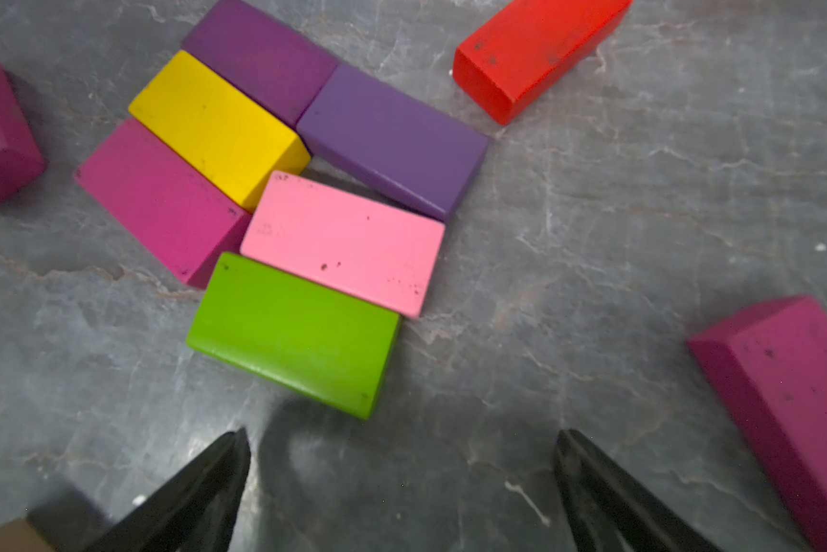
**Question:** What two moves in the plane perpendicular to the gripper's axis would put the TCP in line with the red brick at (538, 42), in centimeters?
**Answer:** Move the gripper 4.7 centimeters right and 10.2 centimeters up.

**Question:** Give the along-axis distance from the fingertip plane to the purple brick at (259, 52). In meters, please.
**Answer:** Something like 0.077 meters.

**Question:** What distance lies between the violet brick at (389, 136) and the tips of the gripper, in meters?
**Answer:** Something like 0.091 meters.

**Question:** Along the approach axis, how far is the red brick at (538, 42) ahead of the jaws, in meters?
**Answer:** Around 0.070 meters forward.

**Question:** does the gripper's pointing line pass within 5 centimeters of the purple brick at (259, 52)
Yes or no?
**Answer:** no

